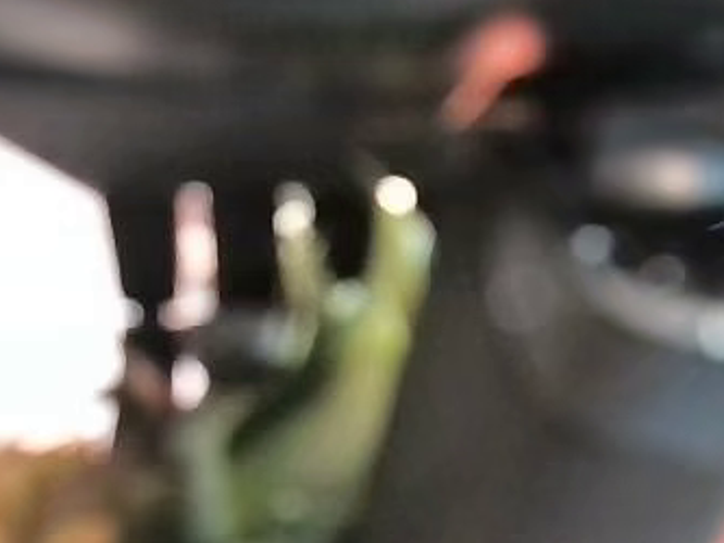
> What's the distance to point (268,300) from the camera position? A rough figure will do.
Maybe 10 cm.
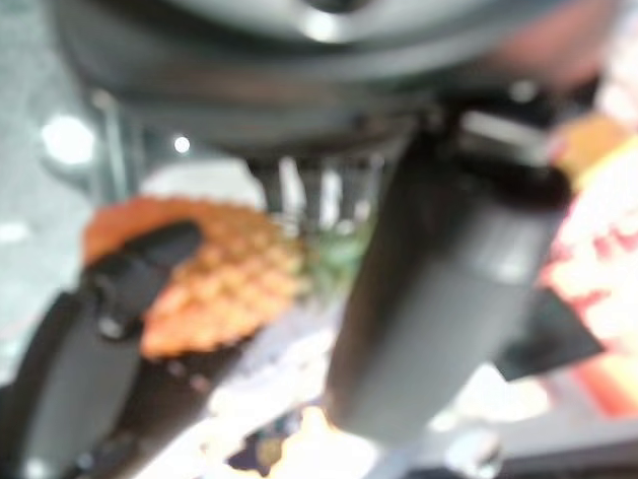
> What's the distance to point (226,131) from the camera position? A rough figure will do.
Maybe 7 cm.
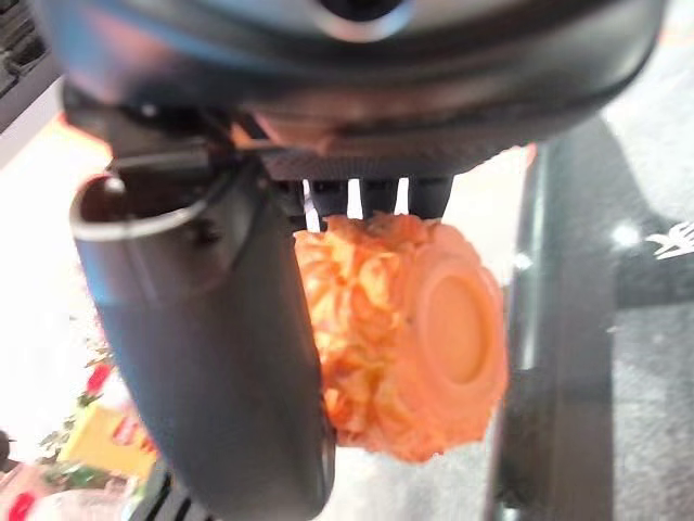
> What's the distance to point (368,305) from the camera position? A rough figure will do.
Maybe 8 cm.
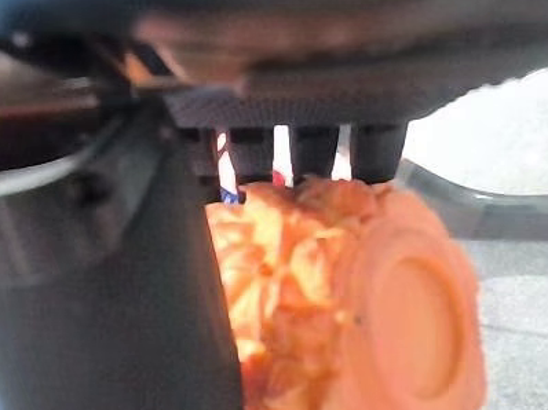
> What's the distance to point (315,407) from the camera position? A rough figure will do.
Maybe 8 cm.
